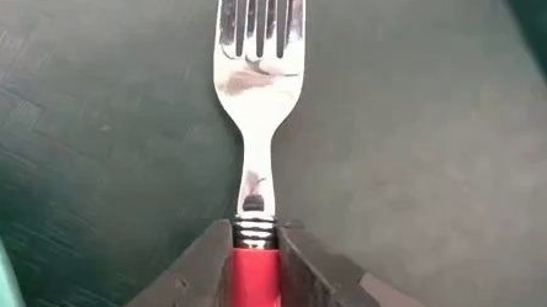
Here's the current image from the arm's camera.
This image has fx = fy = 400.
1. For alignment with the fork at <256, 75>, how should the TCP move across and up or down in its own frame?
0.2 cm to the right; 4.0 cm up
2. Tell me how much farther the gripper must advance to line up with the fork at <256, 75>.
roughly 3.1 cm
